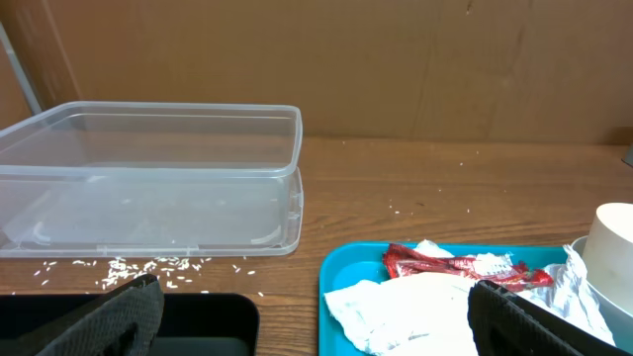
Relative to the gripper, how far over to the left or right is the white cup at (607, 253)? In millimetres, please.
227 millimetres to the right
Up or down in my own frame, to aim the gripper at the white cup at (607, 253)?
down
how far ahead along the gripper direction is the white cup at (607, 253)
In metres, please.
0.128 metres
